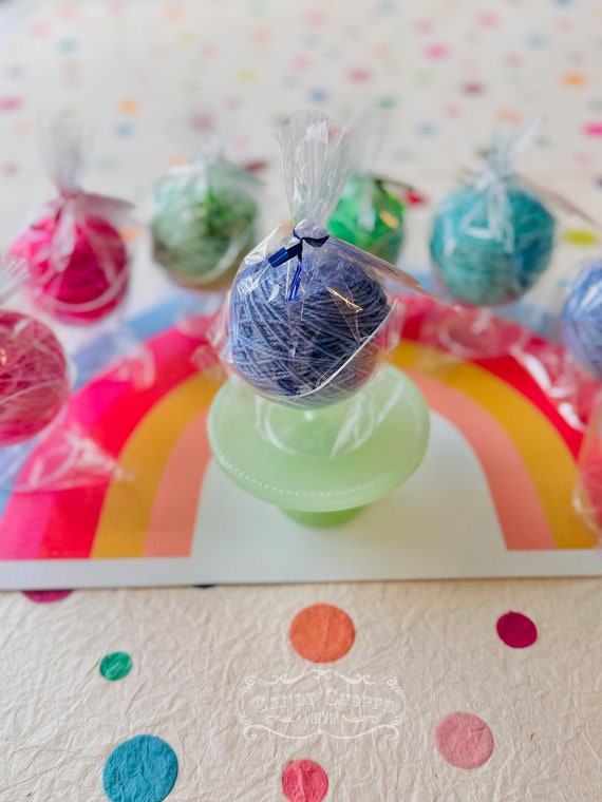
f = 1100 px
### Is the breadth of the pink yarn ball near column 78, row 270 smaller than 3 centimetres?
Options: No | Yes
No

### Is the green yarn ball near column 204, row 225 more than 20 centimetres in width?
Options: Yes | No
No

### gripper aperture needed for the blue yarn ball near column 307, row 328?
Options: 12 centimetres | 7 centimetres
7 centimetres

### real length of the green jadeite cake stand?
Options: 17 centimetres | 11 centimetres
11 centimetres

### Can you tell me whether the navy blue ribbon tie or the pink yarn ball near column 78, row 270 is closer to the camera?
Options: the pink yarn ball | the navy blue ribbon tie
the navy blue ribbon tie

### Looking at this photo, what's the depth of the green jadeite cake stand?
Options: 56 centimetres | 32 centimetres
56 centimetres

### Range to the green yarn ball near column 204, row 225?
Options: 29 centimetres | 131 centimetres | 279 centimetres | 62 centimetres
62 centimetres

